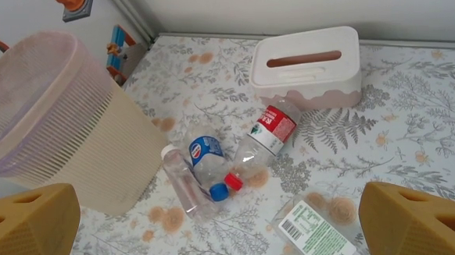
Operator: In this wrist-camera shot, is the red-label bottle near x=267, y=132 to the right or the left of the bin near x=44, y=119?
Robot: right
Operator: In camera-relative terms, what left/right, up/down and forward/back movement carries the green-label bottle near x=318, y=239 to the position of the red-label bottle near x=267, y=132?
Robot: left: 2.0 inches, then up: 5.0 inches, then forward: 4.2 inches
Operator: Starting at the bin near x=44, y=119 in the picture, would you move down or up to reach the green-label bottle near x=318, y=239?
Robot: down
